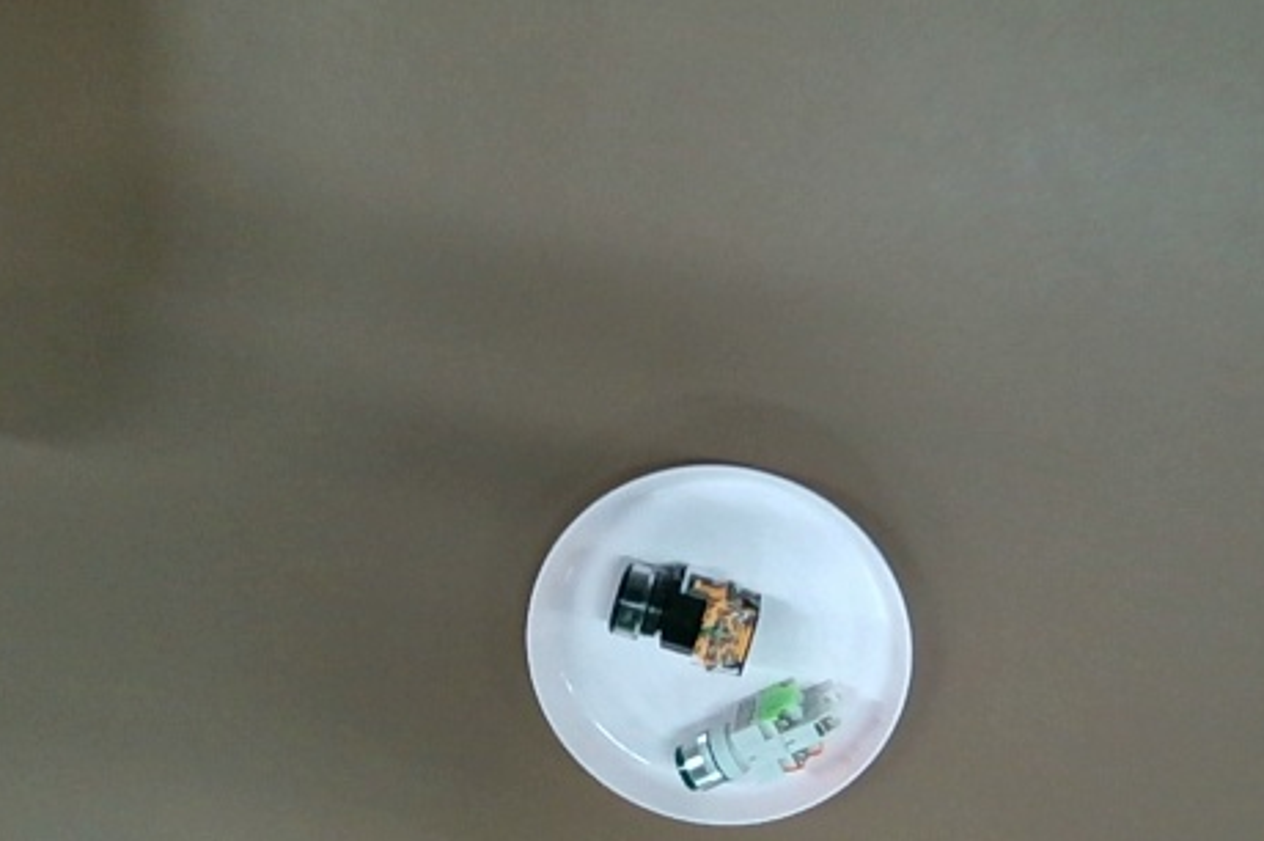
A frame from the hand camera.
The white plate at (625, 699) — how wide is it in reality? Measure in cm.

18 centimetres

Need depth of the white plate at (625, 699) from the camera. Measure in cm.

53 centimetres

